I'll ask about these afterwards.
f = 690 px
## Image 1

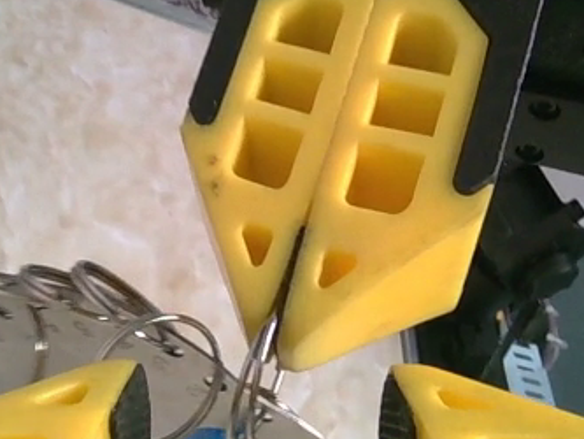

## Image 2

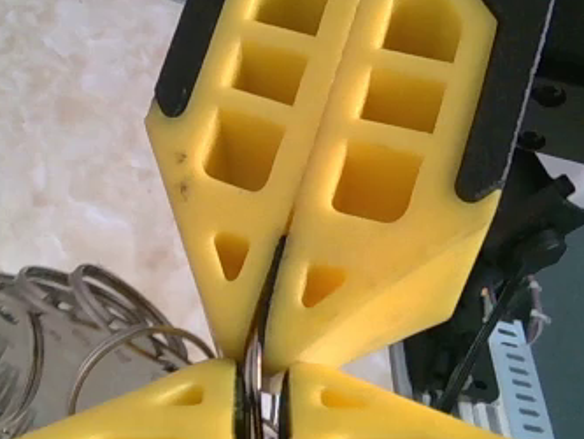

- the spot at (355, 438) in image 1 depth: 46 cm
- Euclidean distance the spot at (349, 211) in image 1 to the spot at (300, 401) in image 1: 37 cm
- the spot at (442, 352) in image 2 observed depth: 50 cm
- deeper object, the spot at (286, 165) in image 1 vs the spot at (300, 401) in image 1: The spot at (300, 401) in image 1
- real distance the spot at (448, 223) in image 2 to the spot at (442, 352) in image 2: 43 cm
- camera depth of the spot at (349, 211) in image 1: 11 cm
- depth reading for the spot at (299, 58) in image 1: 11 cm
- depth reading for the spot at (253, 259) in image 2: 9 cm
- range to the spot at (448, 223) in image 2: 9 cm
